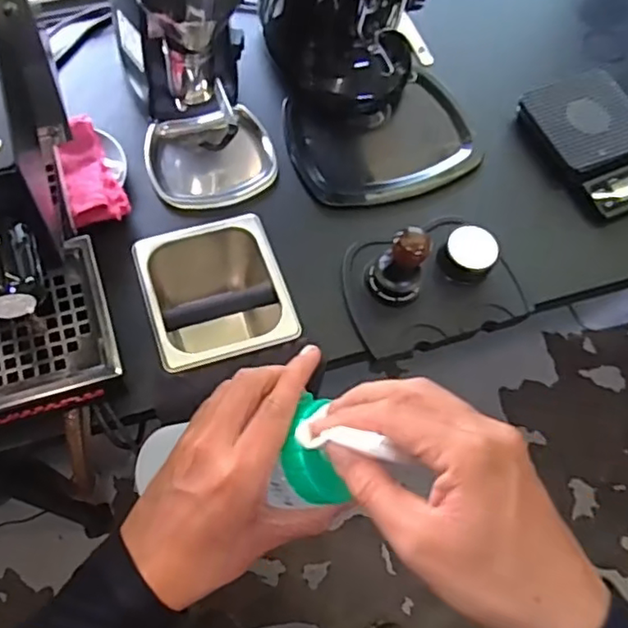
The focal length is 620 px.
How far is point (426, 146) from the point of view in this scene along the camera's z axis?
1.211 meters

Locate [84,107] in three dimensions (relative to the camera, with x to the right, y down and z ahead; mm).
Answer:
(-316, -280, 808)

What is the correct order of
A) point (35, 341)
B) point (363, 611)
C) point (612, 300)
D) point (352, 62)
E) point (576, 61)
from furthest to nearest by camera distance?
point (612, 300) > point (363, 611) > point (576, 61) > point (352, 62) > point (35, 341)

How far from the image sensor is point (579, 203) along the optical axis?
0.857 metres

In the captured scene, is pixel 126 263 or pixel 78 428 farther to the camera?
pixel 126 263

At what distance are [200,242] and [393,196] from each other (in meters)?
0.262

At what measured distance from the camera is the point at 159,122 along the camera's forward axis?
0.798 m

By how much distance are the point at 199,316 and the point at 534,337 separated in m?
1.268

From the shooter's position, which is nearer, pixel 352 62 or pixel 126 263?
pixel 126 263

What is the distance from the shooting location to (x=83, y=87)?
829mm

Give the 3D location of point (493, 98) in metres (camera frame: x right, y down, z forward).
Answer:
(0.247, -0.306, 0.926)

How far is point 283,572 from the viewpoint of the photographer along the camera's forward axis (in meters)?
1.462

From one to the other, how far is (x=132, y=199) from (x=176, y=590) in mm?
534

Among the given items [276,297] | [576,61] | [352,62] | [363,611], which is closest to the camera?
[276,297]

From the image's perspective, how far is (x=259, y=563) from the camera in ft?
4.723

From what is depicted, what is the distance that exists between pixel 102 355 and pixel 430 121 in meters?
0.837

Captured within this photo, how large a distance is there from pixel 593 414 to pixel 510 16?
1098mm

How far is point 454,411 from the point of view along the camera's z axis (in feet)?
1.068

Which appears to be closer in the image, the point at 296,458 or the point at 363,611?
the point at 296,458

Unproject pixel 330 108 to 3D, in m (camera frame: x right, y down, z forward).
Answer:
(0.017, -0.289, 0.885)

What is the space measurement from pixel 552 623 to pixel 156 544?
196 millimetres

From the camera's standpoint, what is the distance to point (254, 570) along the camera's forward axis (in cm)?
144.8

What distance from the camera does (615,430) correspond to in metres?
1.732
